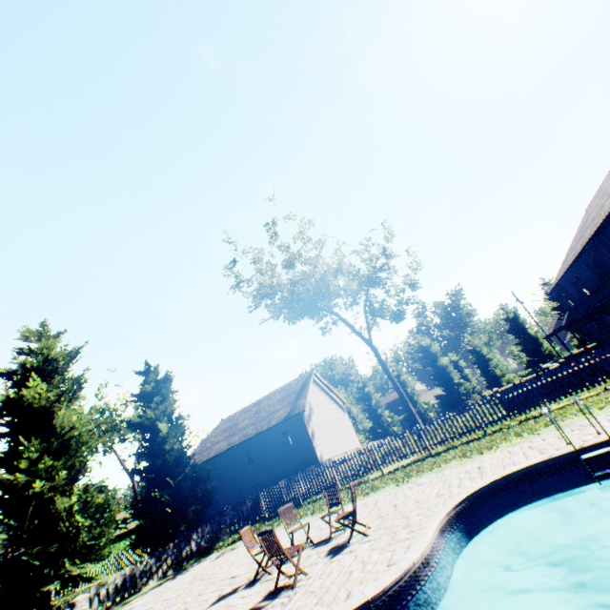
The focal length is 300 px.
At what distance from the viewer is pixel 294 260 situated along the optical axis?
25.2 m

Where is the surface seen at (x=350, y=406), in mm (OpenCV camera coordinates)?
(10177, 22818, 68562)

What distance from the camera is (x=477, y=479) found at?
7.73m

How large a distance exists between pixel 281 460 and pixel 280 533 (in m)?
19.0

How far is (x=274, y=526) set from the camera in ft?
46.4

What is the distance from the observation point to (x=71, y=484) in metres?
14.4

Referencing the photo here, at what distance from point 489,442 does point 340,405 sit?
27260mm

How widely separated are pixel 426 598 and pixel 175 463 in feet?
62.2

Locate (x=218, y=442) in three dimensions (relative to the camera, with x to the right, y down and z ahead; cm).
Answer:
(-1006, 1606, 3556)

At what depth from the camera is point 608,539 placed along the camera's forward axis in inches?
248

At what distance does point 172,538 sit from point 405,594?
20.1 metres

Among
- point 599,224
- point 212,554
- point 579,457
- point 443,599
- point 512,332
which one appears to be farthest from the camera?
point 512,332

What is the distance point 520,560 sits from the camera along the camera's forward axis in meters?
6.52

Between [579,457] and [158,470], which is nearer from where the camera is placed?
[579,457]

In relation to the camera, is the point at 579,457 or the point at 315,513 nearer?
the point at 579,457

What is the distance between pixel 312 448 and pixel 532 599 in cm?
2369

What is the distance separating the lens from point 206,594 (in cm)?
832

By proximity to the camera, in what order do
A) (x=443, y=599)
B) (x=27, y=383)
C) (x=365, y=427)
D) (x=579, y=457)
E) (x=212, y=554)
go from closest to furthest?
(x=443, y=599)
(x=579, y=457)
(x=212, y=554)
(x=27, y=383)
(x=365, y=427)

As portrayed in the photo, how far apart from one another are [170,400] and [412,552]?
63.6 feet

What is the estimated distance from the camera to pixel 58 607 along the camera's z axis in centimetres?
1153

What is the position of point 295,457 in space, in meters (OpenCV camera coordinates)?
(-0.86, 14.46, 29.02)

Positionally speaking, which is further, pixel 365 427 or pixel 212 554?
pixel 365 427

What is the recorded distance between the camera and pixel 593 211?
22391 mm
